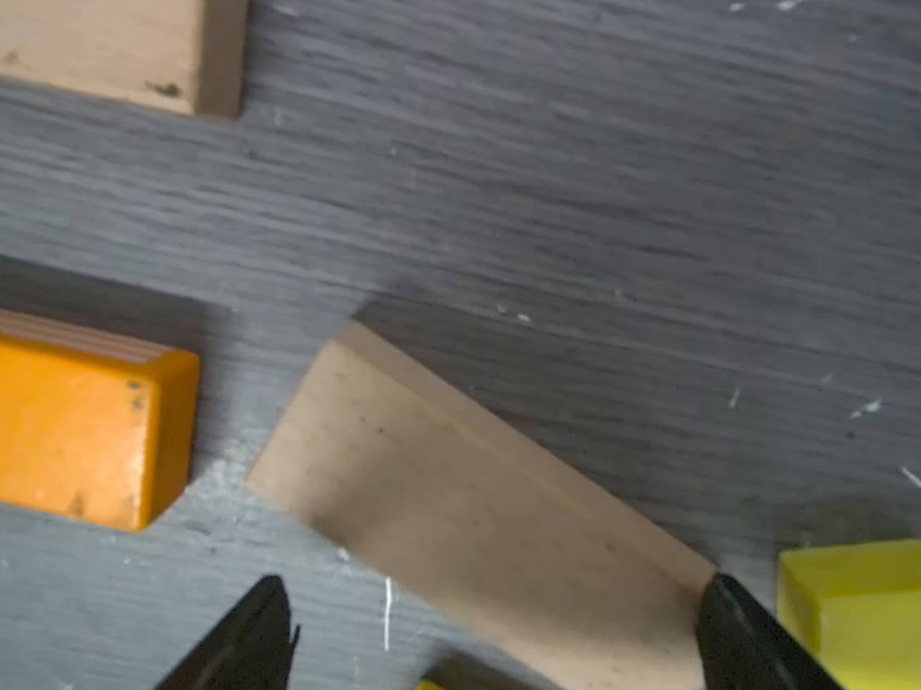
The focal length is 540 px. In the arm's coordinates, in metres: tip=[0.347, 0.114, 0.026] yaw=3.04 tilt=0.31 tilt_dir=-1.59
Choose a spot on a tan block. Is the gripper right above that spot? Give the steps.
Tan block: pixel (480, 524)
Going straight down, the gripper lands at: (513, 595)
Error right in the picture: about -0.006 m
Error up in the picture: about 0.012 m
Picture right, in the arm's axes = (cos(yaw), sin(yaw)) = (cos(3.04), sin(3.04)) = (-0.995, 0.101)
Picture up, in the arm's axes = (-sin(yaw), cos(yaw)) = (-0.101, -0.995)
Move = error right * picture right + error up * picture up = -0.006 * (-0.995, 0.101) + 0.012 * (-0.101, -0.995) = (0.005, -0.013) m
New position = tip + move = (0.347, 0.114) + (0.005, -0.013) = (0.352, 0.101) m
Distance to move = sqrt(0.005^2 + (-0.013)^2) = 0.014 m
Lined up (within 0.02 m)? 0.014 < 0.02, so yes
